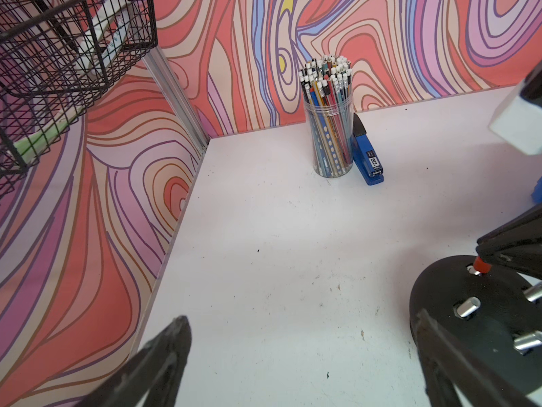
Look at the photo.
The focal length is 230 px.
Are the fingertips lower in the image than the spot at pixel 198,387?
no

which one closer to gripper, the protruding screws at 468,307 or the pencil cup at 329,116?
protruding screws

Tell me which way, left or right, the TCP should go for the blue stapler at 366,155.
right

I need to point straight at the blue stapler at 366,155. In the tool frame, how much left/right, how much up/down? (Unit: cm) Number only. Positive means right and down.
12.6, 3.6

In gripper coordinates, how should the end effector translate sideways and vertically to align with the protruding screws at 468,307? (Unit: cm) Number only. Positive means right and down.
14.5, 7.8

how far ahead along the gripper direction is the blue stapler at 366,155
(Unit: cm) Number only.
35.8

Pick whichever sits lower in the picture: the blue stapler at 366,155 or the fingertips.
the fingertips

